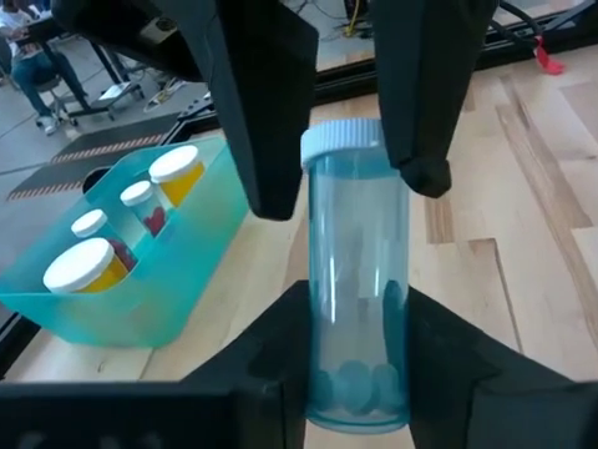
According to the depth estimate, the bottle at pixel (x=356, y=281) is 7.9 centimeters from the camera.
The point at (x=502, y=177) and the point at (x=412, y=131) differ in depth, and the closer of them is the point at (x=412, y=131).
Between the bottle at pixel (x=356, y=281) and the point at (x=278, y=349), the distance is 2.1 centimeters.
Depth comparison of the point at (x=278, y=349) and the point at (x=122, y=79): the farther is the point at (x=122, y=79).
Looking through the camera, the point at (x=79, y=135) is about 378.9 centimeters away.
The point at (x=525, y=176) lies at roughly 29.0 centimeters from the camera.
